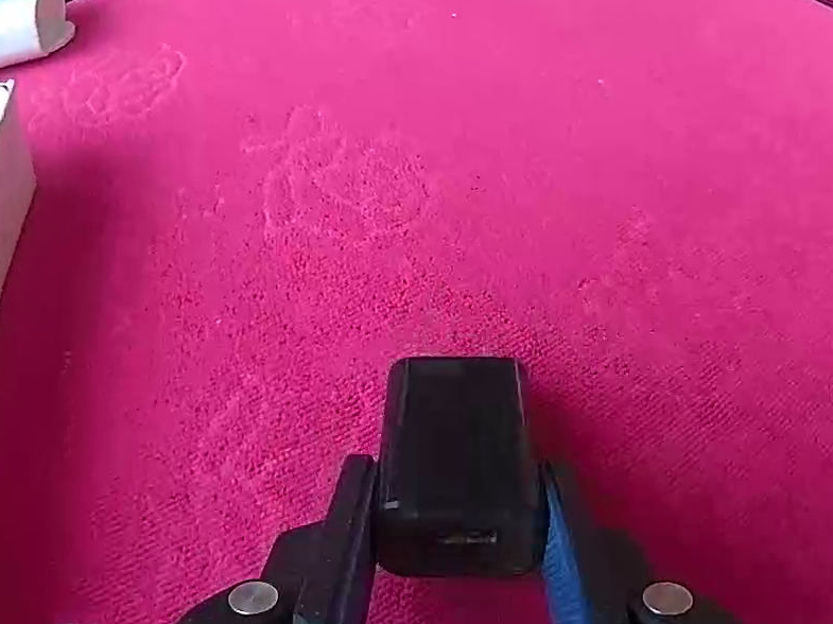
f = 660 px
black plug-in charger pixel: (x=458, y=467)
